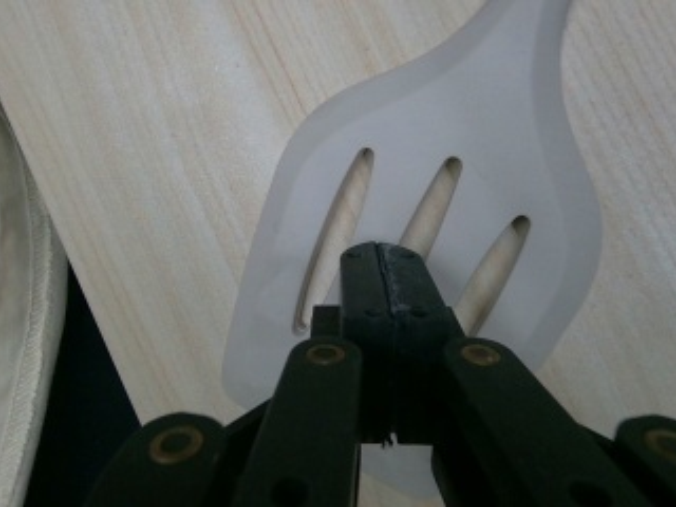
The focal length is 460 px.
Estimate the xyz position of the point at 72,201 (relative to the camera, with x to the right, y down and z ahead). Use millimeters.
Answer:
(-74, -14, 127)

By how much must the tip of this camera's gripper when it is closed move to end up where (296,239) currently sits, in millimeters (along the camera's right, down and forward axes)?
(-19, -10, 4)

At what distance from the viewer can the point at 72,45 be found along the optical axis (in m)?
0.12

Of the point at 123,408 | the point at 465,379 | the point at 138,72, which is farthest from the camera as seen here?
the point at 123,408

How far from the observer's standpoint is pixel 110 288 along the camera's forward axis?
12.6 cm

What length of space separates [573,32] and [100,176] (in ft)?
0.41

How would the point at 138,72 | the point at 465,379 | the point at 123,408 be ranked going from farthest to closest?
the point at 123,408 > the point at 138,72 > the point at 465,379

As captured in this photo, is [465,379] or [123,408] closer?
[465,379]

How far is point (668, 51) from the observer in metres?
0.10

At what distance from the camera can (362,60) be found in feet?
0.37

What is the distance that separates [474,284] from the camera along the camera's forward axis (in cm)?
11.0

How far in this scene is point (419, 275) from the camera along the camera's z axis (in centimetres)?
8.5

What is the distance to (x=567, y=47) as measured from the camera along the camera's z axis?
0.10m

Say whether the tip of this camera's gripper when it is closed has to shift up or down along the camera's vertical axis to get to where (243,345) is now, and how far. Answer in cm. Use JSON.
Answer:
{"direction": "down", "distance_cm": 1.8}

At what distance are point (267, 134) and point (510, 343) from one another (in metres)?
0.08

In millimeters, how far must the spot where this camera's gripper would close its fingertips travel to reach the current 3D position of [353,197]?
21

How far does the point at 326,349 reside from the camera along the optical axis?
73 millimetres

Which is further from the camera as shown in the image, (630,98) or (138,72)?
(138,72)

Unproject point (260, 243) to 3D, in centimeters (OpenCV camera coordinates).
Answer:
(-2.0, -0.2, 11.8)

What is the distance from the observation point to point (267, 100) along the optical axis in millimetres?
116

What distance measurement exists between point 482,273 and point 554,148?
0.108 ft

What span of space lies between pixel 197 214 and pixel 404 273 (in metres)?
0.06

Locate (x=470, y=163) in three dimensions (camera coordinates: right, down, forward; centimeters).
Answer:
(3.1, -2.1, 10.8)

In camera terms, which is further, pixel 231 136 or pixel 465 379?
pixel 231 136

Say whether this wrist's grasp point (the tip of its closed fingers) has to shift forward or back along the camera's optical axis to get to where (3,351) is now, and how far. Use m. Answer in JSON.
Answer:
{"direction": "forward", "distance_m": 0.030}

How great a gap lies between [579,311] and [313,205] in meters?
0.07

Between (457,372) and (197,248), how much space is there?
0.08 metres
